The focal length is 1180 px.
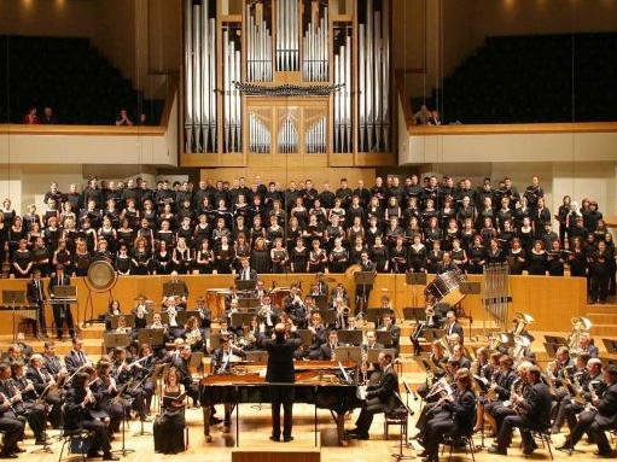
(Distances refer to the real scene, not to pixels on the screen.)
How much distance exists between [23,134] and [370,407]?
36.9 feet

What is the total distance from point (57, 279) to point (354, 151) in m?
7.45

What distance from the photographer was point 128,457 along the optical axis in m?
12.3

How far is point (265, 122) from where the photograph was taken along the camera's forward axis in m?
22.8

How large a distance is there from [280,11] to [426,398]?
1203 centimetres

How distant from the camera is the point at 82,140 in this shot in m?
22.0

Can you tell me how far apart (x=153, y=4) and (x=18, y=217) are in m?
6.56

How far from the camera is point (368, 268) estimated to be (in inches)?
722

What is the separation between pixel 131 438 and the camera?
13.2m

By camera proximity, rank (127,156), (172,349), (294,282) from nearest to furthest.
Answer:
(172,349), (294,282), (127,156)

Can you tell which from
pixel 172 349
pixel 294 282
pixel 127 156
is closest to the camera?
pixel 172 349

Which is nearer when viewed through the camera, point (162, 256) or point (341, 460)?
point (341, 460)

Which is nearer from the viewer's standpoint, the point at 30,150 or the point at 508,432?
the point at 508,432

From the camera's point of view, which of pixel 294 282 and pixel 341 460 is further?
pixel 294 282

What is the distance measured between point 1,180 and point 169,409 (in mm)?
10996

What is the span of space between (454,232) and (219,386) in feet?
24.2

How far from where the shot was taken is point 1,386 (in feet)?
41.1

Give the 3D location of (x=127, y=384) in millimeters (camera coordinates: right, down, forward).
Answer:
(-1986, 1681, 12877)

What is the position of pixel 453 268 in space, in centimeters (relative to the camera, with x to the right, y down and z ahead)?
(222, 57, 1802)

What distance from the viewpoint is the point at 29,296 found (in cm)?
1747

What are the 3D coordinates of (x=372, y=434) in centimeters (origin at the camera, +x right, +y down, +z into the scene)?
(72, 231, 1333)

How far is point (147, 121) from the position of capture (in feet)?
77.2

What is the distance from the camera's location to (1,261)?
18715 mm
